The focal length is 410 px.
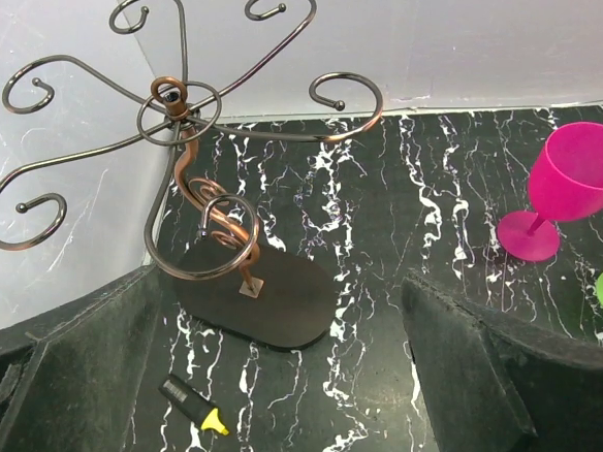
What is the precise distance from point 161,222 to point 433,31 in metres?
0.482

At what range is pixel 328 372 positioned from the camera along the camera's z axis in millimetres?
475

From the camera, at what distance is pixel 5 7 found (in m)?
0.355

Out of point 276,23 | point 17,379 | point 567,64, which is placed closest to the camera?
point 17,379

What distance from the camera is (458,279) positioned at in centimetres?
51.8

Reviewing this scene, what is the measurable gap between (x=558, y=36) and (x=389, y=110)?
24.8 cm

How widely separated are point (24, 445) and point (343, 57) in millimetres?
632

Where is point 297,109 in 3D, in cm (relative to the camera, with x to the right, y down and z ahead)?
(-0.6, -19.8, 69.0)

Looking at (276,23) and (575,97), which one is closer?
(276,23)

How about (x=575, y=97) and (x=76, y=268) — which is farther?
(x=575, y=97)

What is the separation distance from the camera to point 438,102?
0.670 metres

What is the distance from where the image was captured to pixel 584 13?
55.4 cm

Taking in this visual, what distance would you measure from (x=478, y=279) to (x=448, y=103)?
30.7 centimetres

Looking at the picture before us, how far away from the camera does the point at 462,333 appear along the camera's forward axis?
0.098 metres

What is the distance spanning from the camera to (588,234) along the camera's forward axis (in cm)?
53.4

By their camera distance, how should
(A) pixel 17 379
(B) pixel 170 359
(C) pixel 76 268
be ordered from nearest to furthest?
(A) pixel 17 379, (C) pixel 76 268, (B) pixel 170 359

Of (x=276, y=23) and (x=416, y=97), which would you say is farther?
(x=416, y=97)

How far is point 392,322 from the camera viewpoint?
19.61 inches

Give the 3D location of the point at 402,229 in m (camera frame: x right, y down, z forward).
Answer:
(0.137, 0.005, 0.561)

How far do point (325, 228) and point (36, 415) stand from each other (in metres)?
0.506

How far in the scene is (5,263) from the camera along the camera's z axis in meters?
0.357

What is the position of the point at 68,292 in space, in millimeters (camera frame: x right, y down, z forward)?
(-264, 75, 444)

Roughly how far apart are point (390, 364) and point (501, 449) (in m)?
0.415
